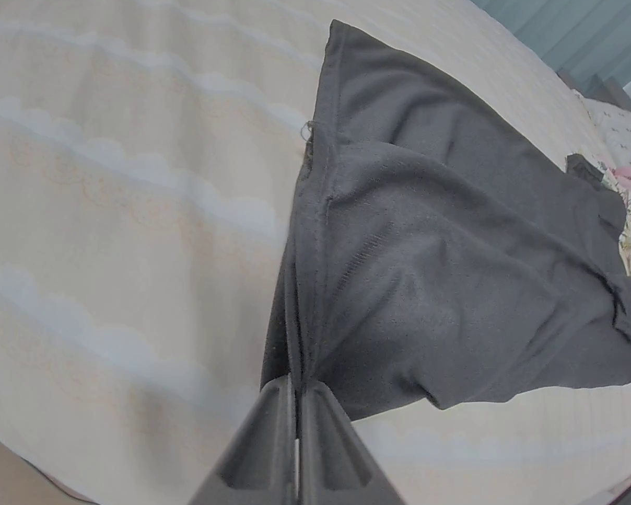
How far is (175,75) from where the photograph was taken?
13.7 cm

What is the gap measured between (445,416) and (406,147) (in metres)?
0.168

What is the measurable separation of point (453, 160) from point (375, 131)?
0.071 metres

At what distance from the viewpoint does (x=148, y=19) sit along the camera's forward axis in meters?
0.145

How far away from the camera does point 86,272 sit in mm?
90

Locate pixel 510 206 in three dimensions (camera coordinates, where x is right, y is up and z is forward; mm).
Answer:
(172, 39, 209)

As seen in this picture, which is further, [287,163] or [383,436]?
[287,163]

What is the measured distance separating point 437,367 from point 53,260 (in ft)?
0.604

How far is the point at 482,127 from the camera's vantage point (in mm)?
238

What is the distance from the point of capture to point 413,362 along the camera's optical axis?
0.120 m

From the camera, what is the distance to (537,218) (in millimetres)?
222

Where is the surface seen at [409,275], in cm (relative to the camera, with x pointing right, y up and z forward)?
(4.6, -1.1, 13.1)

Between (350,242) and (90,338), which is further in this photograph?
(350,242)

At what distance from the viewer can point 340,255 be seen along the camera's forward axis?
0.420 ft

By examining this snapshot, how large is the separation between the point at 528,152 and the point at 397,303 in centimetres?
28.5

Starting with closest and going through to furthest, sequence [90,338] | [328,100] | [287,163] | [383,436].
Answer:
[90,338] < [383,436] < [287,163] < [328,100]

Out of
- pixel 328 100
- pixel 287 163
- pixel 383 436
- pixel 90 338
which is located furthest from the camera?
pixel 328 100

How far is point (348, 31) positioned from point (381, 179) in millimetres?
159

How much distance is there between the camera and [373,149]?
0.153 meters

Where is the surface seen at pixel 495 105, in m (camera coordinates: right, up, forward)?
(0.242, 0.191, 0.296)

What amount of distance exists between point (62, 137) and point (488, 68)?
0.557 meters

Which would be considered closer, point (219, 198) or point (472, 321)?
point (219, 198)

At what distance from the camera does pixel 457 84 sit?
233 millimetres
